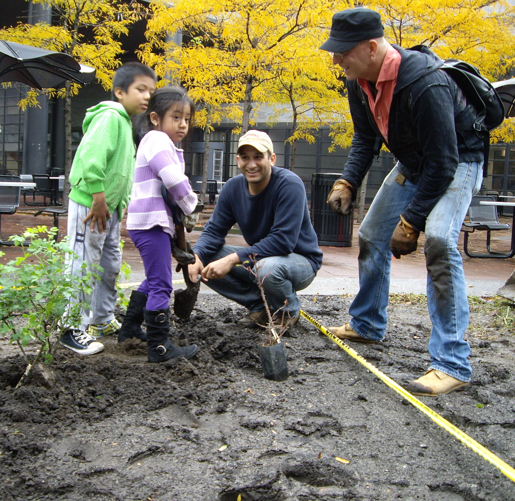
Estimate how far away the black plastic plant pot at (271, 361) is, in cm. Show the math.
Edge pixels: (274, 344), (278, 381)
True size ≈ 19.7 cm
Apparent size = √((278 − 274)² + (381 − 344)²) = 37 px
Focal length ≈ 540 px
Distance from the camera = focal length × true size ÷ apparent size = 540 × 19.7 ÷ 37 = 287.5 cm
